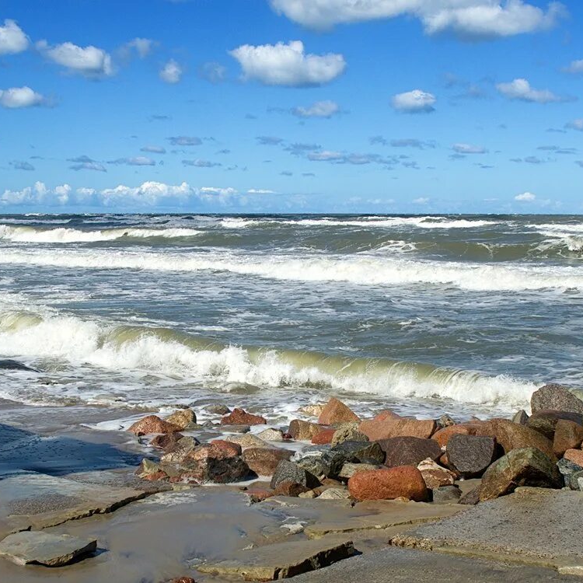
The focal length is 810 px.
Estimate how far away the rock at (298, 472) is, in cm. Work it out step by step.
Edges: (270, 481), (319, 481)
True span: about 35.9 cm
Span in the image = 319 - 270 = 49 px
Depth = focal length * true span / span in the image = 810 * 35.9 / 49 = 593.4 cm
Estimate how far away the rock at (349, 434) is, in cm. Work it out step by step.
Edges: (330, 442), (368, 437)
True span: about 34.7 cm
Span in the image = sqrt((368 - 330)^2 + (442 - 437)^2) = 38 px
Depth = focal length * true span / span in the image = 810 * 34.7 / 38 = 739.7 cm
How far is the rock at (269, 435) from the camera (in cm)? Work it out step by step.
Edges: (255, 434), (284, 434)
True span: about 27.8 cm
Span in the image = 284 - 255 = 29 px
Depth = focal length * true span / span in the image = 810 * 27.8 / 29 = 776.5 cm
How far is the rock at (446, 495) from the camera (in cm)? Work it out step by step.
Edges: (431, 495), (462, 493)
True span: about 21.8 cm
Span in the image = sqrt((462 - 431)^2 + (495 - 493)^2) = 31 px
Depth = focal length * true span / span in the image = 810 * 21.8 / 31 = 569.6 cm
